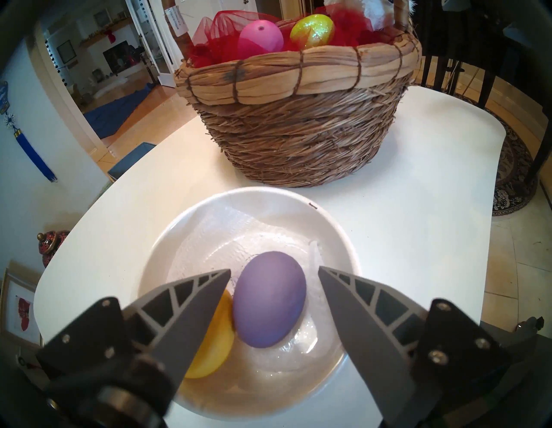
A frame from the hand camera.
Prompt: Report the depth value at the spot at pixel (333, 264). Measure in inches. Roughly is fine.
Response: The depth is 5in.

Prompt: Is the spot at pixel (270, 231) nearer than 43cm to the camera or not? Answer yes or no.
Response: yes

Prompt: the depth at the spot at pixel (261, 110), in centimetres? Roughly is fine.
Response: The depth is 14cm.

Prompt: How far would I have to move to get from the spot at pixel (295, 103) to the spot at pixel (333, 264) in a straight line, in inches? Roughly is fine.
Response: Close to 4in.

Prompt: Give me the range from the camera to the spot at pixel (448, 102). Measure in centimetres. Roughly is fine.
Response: 29cm, roughly.

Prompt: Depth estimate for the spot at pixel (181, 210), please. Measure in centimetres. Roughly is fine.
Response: The depth is 23cm.

